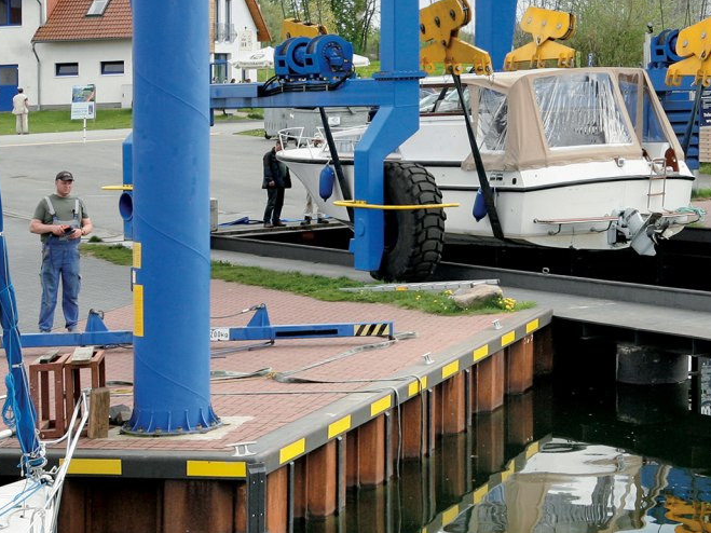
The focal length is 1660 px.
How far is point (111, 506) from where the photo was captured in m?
11.7

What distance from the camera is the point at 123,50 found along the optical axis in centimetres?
5423

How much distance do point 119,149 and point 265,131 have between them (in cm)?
372

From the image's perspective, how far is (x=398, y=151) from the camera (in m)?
20.8

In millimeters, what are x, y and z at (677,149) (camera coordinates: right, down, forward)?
(3848, -1408, 19702)

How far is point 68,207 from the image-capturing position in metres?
15.9

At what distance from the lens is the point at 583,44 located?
133 feet

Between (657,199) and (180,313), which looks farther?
(657,199)

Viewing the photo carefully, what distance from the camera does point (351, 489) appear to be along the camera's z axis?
44.7ft

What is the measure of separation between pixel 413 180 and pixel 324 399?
6402mm

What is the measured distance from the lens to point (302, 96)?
19984mm

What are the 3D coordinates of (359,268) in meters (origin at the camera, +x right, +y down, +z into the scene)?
(0.06, 0.02, 19.77)

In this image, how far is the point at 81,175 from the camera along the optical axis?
3577cm

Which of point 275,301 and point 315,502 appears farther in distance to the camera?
point 275,301

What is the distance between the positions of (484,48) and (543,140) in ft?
21.4

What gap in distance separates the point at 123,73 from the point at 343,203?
3597cm

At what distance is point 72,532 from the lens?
1163 cm

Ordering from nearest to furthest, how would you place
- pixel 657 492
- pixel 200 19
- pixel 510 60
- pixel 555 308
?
pixel 200 19
pixel 657 492
pixel 555 308
pixel 510 60

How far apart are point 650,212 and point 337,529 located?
25.4 ft

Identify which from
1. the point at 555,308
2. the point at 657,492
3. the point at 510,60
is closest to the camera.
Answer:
the point at 657,492

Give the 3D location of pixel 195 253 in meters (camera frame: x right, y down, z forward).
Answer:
(-1.10, -0.09, 11.86)

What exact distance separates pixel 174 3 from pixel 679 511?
5.82 m

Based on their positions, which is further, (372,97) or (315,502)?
(372,97)
